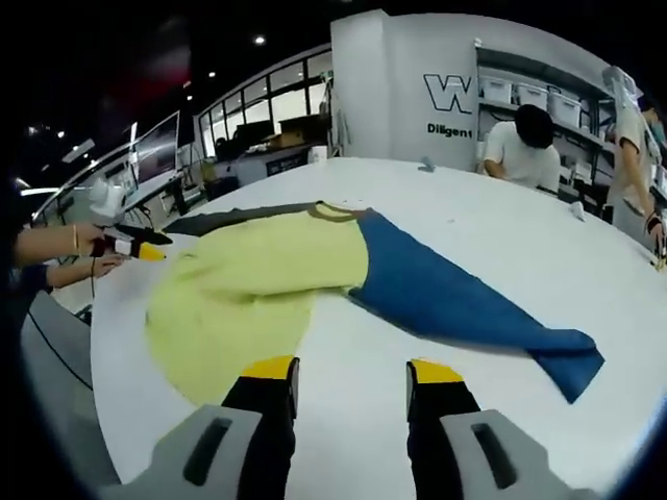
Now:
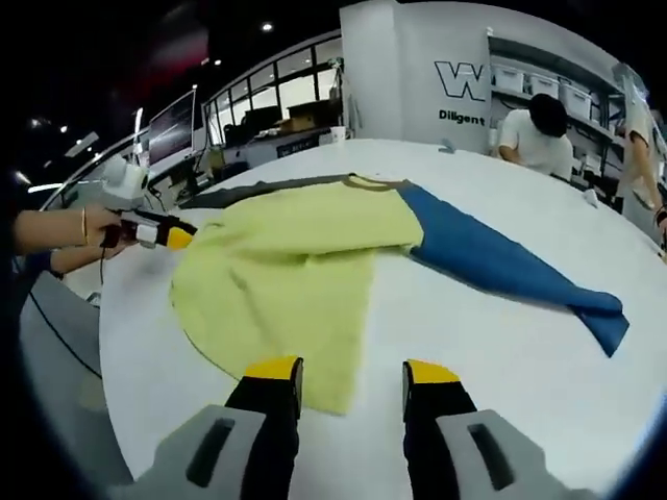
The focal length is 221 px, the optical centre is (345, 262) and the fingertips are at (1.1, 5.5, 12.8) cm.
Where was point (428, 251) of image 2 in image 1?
[369, 292]
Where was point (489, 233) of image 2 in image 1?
[443, 268]
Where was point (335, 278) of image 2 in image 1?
[275, 320]
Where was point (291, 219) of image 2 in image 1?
[252, 254]
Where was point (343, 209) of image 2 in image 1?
[301, 243]
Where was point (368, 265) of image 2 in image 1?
[308, 306]
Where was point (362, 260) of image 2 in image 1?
[303, 302]
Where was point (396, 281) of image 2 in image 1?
[332, 326]
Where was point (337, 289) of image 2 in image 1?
[275, 331]
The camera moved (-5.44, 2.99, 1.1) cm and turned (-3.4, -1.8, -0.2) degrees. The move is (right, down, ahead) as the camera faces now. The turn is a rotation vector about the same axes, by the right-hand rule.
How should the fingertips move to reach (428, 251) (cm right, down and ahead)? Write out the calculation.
In image 1: (369, 292)
Lens distortion: too large to triangulate
Depth by eye ≈ 21.7 cm
Right of the camera ≈ 8.6 cm
Down from the camera ≈ -1.1 cm
Offset = (right, down, depth) - fingertips = (8.6, -1.1, 21.7) - (1.1, 5.5, 12.8) = (7.5, -6.6, 8.9) cm
Is that point where the fingertips would close? no
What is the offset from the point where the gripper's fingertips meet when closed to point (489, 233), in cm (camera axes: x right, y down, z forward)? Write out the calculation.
In image 1: (443, 268)
Lens distortion: too large to triangulate
Depth by eye ≈ 24.3 cm
Right of the camera ≈ 18.7 cm
Down from the camera ≈ -3.7 cm
Offset = (right, down, depth) - fingertips = (18.7, -3.7, 24.3) - (1.1, 5.5, 12.8) = (17.6, -9.2, 11.5) cm
Is that point where the fingertips would close? no
